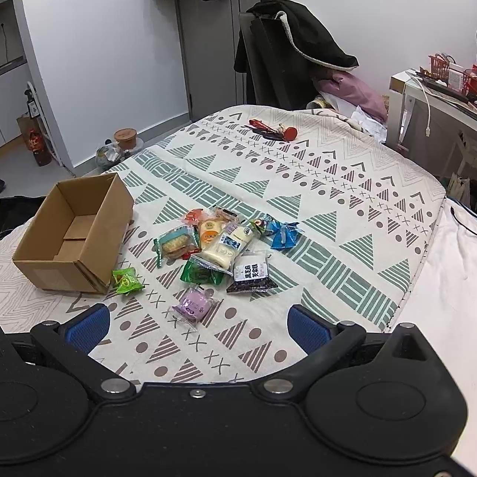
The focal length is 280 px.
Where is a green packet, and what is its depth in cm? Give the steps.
Location: (197, 275)
Edge pixels: (183, 269), (220, 283)
Size in the image = √((220 - 183)² + (283 - 269)²) = 40 px
True size ≈ 5.8 cm
Depth = focal length · true size / size in the image = 280 · 5.8 / 40 = 40.6 cm
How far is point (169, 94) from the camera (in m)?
1.654
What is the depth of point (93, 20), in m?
1.050
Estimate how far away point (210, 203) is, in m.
0.548
